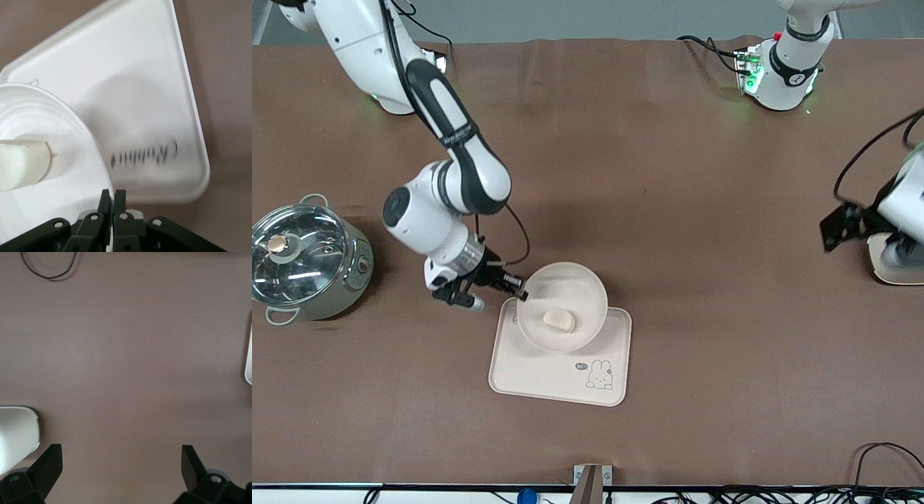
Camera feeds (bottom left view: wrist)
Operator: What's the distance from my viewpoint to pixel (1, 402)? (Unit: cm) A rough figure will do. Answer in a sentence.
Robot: The camera sees pixel (1, 402) at a depth of 60 centimetres.
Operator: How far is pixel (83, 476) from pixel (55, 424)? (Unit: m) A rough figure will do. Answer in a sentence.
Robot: Pixel (55, 424) lies at a distance from pixel (83, 476) of about 0.17 metres.
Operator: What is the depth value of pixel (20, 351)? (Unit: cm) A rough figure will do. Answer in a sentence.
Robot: From the lens, pixel (20, 351) is about 59 centimetres away.
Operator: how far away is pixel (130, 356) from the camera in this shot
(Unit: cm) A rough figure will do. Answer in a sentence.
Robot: Looking through the camera, pixel (130, 356) is about 57 centimetres away.
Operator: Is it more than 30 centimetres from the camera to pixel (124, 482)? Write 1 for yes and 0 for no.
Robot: 1
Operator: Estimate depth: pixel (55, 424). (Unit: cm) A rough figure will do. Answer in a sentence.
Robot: Pixel (55, 424) appears at a camera distance of 60 centimetres.
